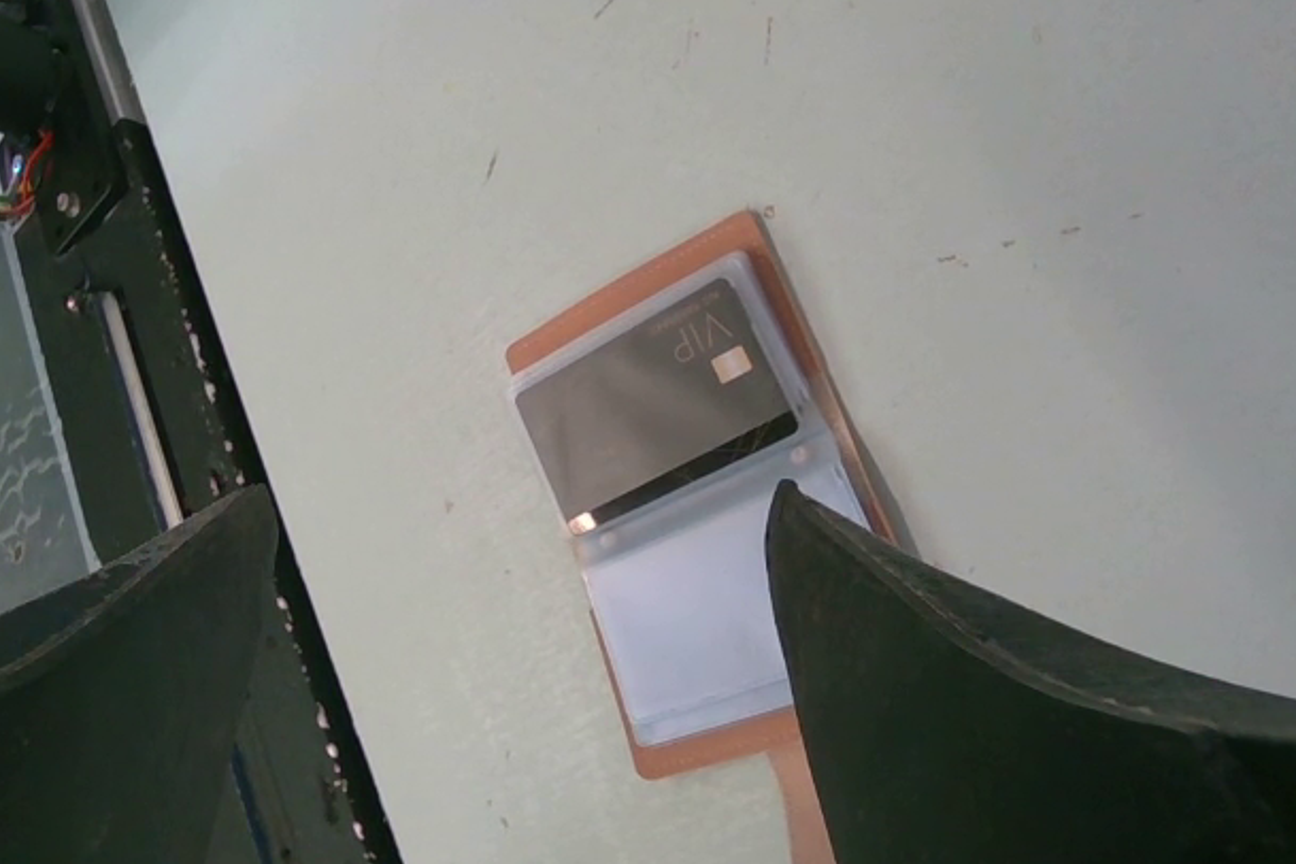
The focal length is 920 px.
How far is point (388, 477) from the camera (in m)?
0.379
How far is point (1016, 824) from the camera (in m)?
0.074
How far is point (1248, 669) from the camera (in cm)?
22.0
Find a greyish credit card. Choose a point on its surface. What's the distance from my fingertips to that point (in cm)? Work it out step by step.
Where the fingertips would meet: pixel (517, 511), depth ≈ 14.9 cm
Greyish credit card: pixel (667, 405), depth ≈ 29.6 cm
Ahead = object depth - fingertip depth = 29.6 - 14.9 = 14.7 cm
Right of the fingertips ≈ 4.6 cm
Down from the fingertips ≈ -1.7 cm
Straight-line distance = √(ahead² + right² + down²) = √(14.7² + 4.6² + (-1.7)²) = 15.5 cm
